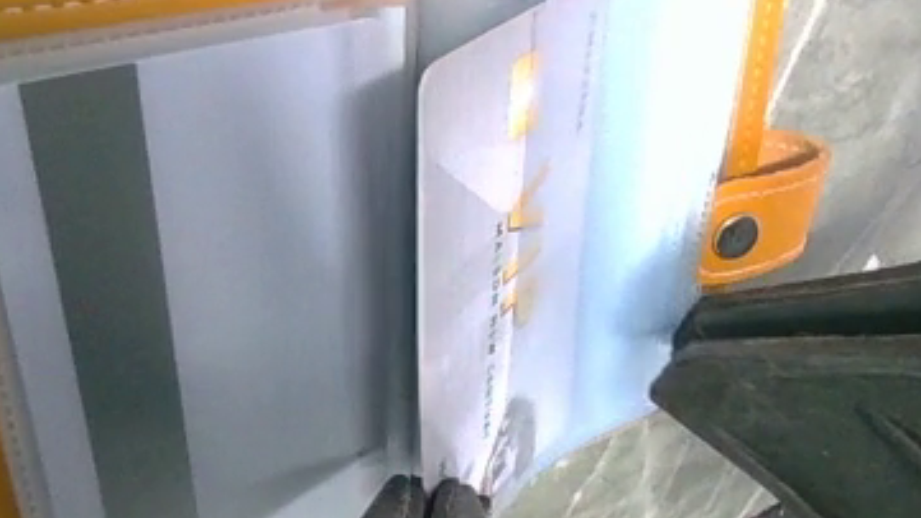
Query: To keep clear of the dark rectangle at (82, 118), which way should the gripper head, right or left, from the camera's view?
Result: right
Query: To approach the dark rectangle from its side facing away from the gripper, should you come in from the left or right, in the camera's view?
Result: left
